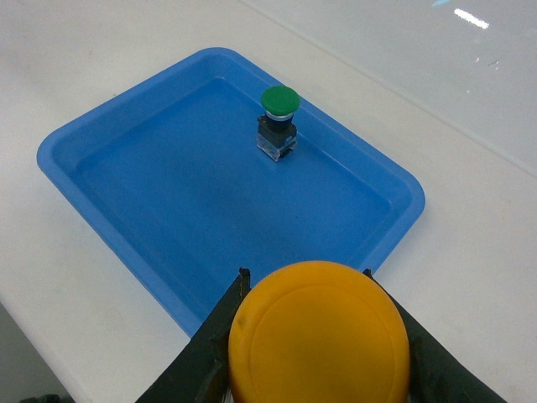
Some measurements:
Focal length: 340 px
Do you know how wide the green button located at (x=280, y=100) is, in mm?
37 mm
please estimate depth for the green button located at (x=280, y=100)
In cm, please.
32.1 cm
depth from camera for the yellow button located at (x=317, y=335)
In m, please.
0.070 m
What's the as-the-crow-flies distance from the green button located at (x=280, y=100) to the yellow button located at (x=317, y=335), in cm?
28.3 cm
